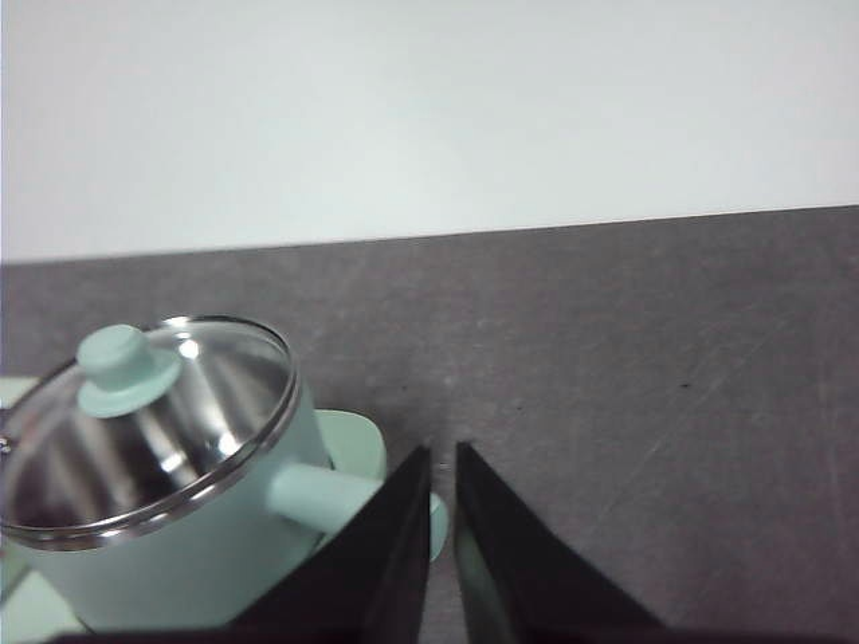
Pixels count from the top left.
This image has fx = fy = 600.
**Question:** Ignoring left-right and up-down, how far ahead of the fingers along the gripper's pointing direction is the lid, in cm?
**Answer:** Close to 14.3 cm.

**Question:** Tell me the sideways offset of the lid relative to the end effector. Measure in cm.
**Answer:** Close to 14.0 cm to the left.

